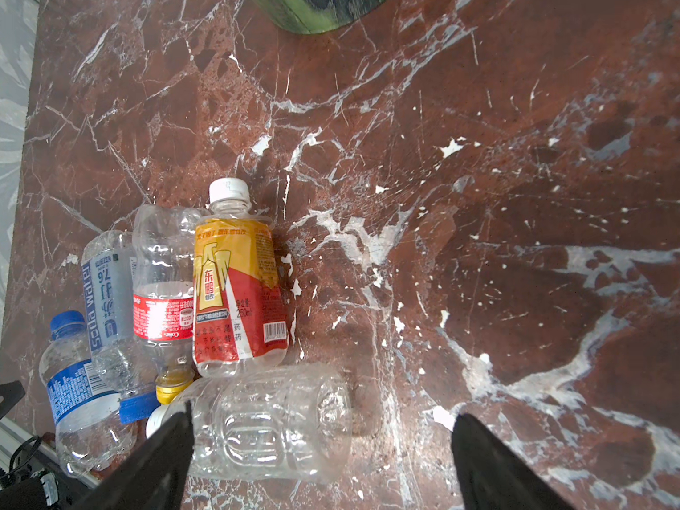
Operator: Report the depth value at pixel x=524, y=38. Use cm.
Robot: ~18.6 centimeters
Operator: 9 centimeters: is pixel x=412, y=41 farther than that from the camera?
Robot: yes
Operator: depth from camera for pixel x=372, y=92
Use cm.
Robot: ~22.3 centimeters
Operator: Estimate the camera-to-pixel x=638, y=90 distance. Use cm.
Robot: ~16.3 centimeters
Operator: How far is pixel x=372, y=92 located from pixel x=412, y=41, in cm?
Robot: ~4.0 centimeters
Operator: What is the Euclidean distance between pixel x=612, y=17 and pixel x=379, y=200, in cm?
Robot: ~14.8 centimeters
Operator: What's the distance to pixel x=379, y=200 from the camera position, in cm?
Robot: ~21.4 centimeters
